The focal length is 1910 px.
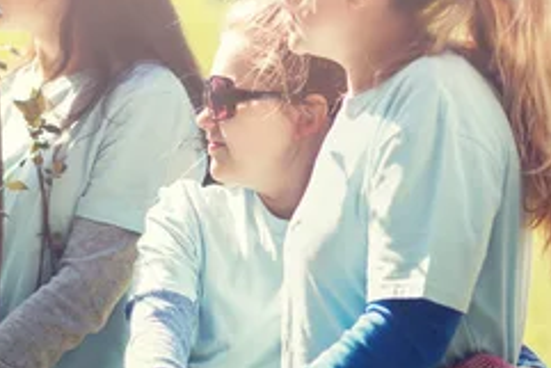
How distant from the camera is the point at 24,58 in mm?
3603

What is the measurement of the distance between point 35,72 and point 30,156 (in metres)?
0.22

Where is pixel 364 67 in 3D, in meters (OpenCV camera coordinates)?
(0.13, -0.17, 2.78)

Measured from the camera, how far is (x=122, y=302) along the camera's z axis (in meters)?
3.50

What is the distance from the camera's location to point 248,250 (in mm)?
2992

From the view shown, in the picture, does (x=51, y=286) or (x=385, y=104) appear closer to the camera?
(x=385, y=104)

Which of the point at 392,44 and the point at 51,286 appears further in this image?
the point at 51,286

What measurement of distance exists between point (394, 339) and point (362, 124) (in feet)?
1.11

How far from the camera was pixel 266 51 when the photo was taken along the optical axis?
117 inches

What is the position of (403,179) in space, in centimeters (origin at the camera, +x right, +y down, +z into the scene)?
(17, -1, 259)

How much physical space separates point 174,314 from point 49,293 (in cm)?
43

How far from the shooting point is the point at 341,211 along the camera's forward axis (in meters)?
2.67

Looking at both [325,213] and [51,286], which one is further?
[51,286]

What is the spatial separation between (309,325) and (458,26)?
19.3 inches

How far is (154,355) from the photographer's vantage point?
9.24 feet

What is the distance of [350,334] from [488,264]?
10.2 inches

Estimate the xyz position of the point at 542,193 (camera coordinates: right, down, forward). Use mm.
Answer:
(386, 13, 2767)

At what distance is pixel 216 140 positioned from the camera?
2.96 meters

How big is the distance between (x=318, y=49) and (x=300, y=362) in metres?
0.46

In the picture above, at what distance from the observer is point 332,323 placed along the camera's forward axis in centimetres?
269

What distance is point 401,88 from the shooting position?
268 cm
